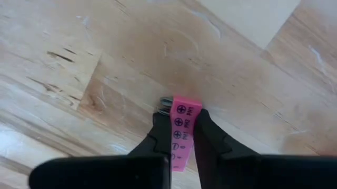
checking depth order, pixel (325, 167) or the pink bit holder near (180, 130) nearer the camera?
Pixel (325, 167).
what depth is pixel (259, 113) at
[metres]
0.098 metres.
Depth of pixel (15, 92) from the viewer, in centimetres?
9.3 centimetres.
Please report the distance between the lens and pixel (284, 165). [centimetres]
3.6 centimetres.
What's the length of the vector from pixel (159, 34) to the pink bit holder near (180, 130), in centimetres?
5.4 centimetres.
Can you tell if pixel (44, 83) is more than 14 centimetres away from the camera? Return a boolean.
False
